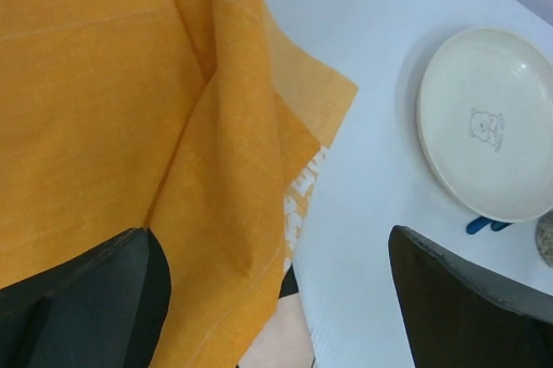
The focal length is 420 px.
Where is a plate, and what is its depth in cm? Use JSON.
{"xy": [497, 123], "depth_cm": 43.8}
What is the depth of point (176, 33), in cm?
34.6
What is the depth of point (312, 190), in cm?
36.5
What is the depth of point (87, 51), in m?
0.32
